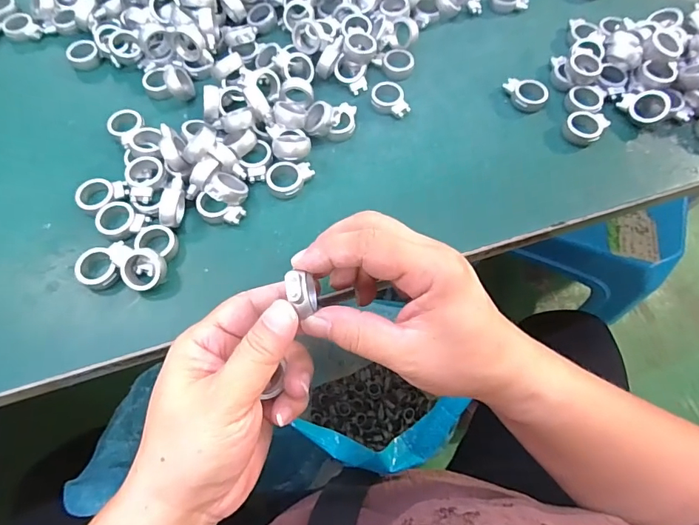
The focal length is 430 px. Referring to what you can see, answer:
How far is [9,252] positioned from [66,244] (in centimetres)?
3.8

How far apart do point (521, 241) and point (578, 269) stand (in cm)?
37.7

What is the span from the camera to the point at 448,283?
20.1 centimetres

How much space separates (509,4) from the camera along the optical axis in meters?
0.385

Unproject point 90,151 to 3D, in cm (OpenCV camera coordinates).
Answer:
(-19.6, -8.4, 31.8)

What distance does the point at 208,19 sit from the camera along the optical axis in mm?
338

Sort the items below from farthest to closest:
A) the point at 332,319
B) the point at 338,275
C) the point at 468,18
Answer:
the point at 468,18 → the point at 338,275 → the point at 332,319

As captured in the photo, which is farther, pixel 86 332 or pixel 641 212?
pixel 641 212

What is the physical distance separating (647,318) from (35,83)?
3.939 ft

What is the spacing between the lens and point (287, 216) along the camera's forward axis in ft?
0.976

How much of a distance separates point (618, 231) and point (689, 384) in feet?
2.035

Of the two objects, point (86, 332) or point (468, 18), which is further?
point (468, 18)

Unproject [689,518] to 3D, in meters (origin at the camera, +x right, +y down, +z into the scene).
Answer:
(0.172, 0.129, 0.230)

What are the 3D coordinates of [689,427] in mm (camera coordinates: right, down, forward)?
(185, 90, 246)

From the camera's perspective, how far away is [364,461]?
1.093 ft

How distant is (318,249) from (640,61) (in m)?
0.308

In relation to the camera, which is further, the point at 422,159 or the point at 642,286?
the point at 642,286

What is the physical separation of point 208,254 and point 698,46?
1.337ft

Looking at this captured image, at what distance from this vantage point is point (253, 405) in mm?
201

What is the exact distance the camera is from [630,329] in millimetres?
1030

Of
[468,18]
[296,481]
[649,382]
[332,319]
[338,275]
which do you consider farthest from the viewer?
[649,382]

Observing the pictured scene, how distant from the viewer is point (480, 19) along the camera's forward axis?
15.27 inches

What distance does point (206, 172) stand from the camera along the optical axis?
0.286 m
